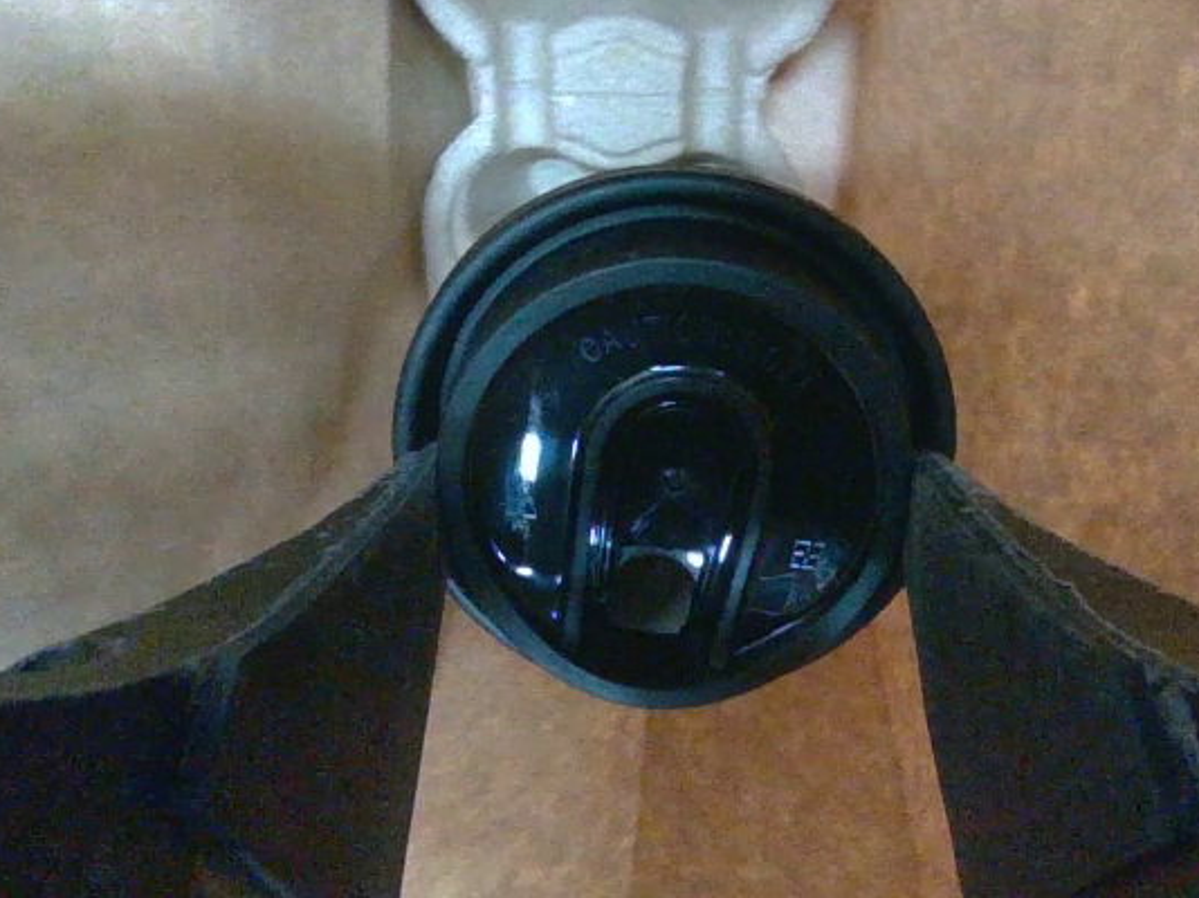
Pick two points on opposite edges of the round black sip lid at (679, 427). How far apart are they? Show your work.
Physical size ~ 8.1 cm
Edges: (581, 183), (779, 672)
Size in the image = sqrt((779 - 581)**2 + (672 - 183)**2) = 528 px
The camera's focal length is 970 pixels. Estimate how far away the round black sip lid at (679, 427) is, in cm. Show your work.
Distance = focal length * physical size / size in the image = 970 * 8.1 / 528 = 14.9 cm
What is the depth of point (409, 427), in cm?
14.9
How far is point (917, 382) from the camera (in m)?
0.149
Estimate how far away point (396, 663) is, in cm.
10.8
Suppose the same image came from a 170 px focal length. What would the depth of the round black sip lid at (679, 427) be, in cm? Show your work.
Distance = focal length * physical size / size in the image = 170 * 8.1 / 528 = 2.6 cm
